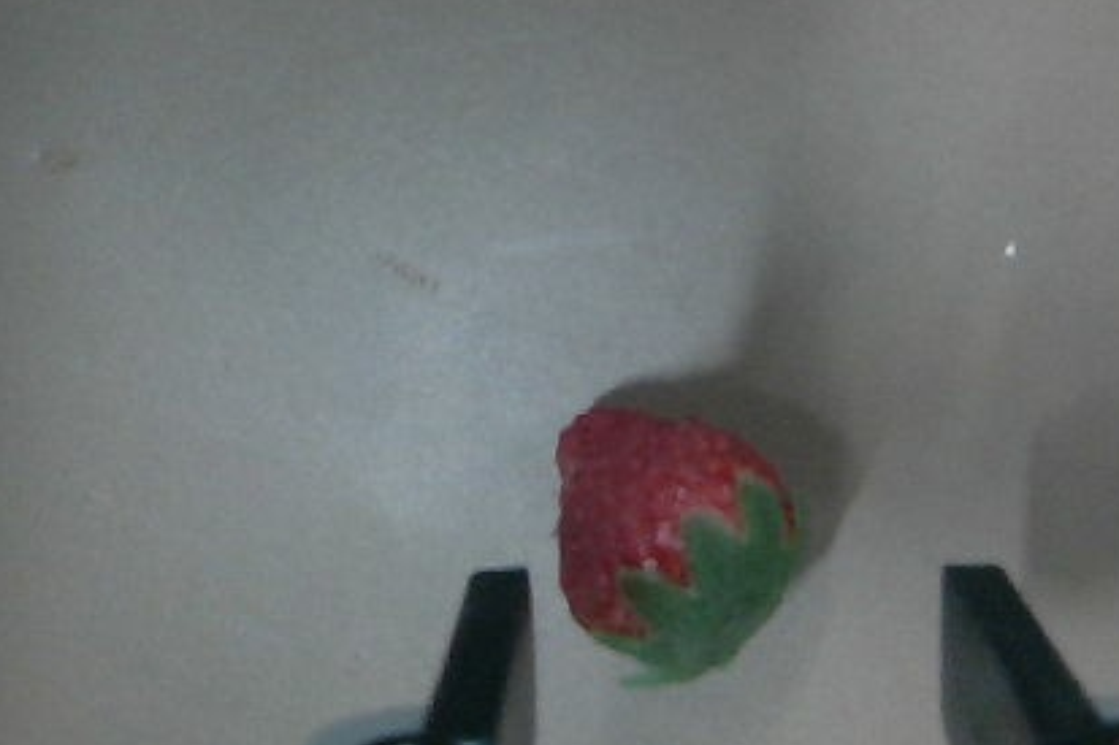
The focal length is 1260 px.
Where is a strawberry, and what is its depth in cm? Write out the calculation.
Pixel: (676, 513)
Edges: (678, 421), (678, 681)
Size in pixels = 681 - 421 = 260 px
Real size ≈ 3.2 cm
Distance from the camera = focal length × real size / size in pixels = 1260 × 3.2 / 260 = 15.5 cm
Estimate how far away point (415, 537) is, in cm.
18.9
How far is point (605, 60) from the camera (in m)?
0.170
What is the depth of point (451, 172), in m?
0.178
